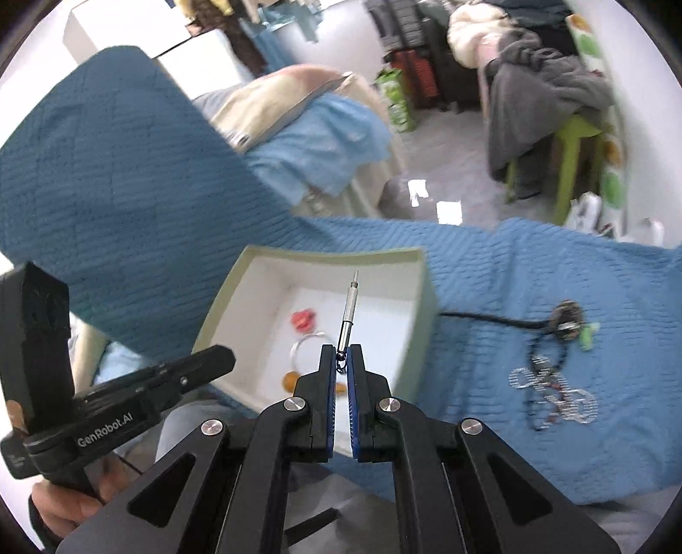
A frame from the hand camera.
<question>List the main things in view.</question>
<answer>Gripper, silver pen-like object, open box, blue cloth, chains, pillow, clothes, green stool</answer>
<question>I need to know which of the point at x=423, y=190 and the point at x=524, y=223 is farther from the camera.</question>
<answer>The point at x=423, y=190</answer>
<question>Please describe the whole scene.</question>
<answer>A black gripper holds a slim silver pen-like object over an open box on a blue textured cloth. Some small items lie in the box, and a pile of chains and dark accessories sits to its right. Behind is a cluttered room with bedding, clothes and a green stool.</answer>
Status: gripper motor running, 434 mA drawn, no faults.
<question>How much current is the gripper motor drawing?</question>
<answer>The gripper motor is drawing 434 mA.</answer>
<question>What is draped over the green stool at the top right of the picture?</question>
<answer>Grey cloth or clothing</answer>
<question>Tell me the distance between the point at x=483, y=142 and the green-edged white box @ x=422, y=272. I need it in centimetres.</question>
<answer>Approx. 122.9 cm</answer>
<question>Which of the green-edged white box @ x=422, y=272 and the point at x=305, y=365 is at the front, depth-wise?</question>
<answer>The green-edged white box @ x=422, y=272</answer>
